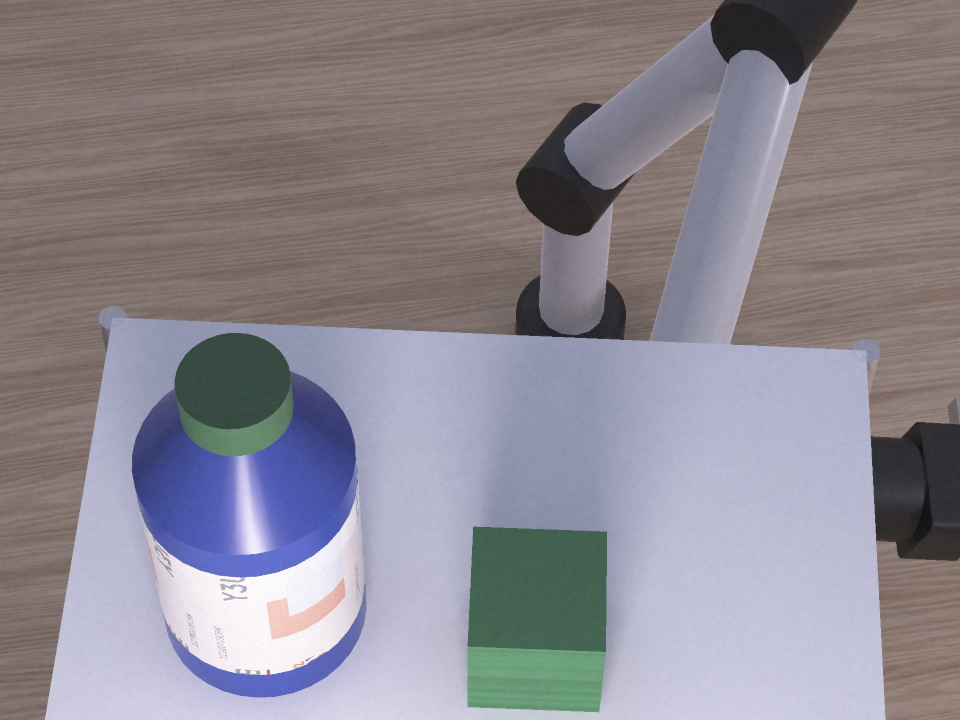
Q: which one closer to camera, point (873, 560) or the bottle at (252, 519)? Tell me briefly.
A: That's the bottle at (252, 519).
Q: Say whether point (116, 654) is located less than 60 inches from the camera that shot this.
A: Yes.
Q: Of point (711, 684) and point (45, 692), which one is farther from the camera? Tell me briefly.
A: That would be point (45, 692).
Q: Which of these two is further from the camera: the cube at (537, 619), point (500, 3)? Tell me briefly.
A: Point (500, 3).
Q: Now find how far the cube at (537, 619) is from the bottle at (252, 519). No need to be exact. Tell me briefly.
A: Best guess: 4 inches.
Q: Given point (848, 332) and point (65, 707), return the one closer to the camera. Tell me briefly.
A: That would be point (65, 707).
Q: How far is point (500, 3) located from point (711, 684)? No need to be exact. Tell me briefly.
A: I get 41 inches.
